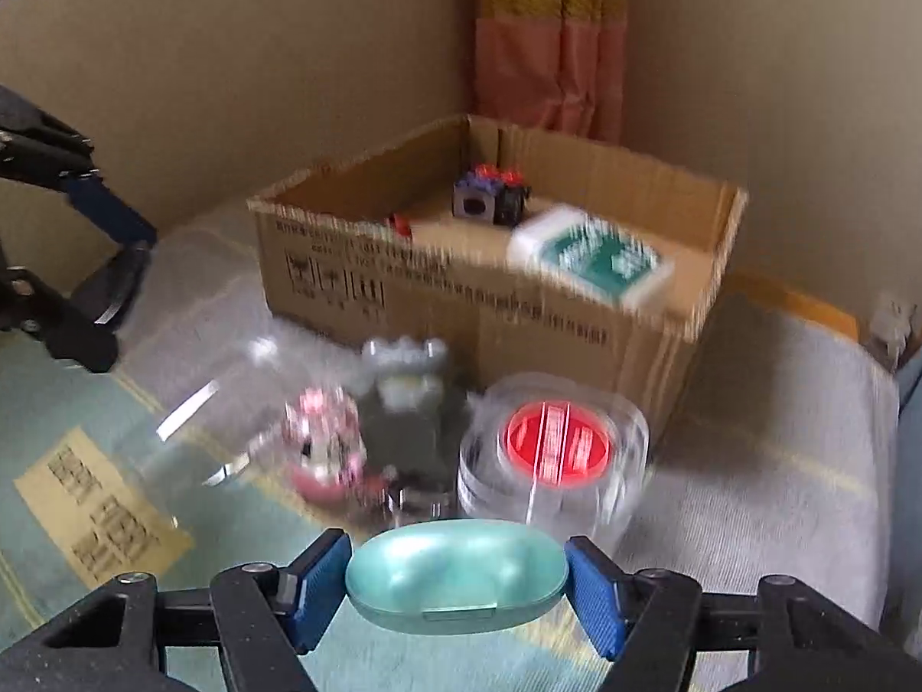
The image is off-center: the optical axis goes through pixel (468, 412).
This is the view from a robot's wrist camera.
- where is the red lid relative to the camera? answer as x, y, z in cm, using x right, y down, z forward.
= (4.0, 1.8, 22.1)
